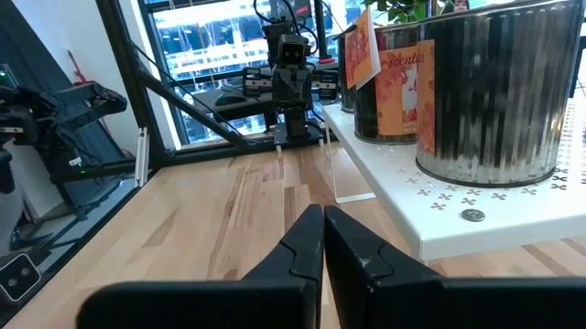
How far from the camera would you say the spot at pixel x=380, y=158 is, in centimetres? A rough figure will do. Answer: I'd say 23 centimetres.
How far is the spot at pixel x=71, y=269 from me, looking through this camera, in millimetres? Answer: Close to 411 millimetres.
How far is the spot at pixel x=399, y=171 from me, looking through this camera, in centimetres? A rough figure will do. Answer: That's 20 centimetres.
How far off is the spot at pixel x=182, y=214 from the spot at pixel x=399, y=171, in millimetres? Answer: I get 424 millimetres.
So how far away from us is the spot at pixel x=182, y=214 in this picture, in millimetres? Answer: The depth is 516 millimetres.
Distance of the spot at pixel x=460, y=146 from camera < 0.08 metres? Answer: nope
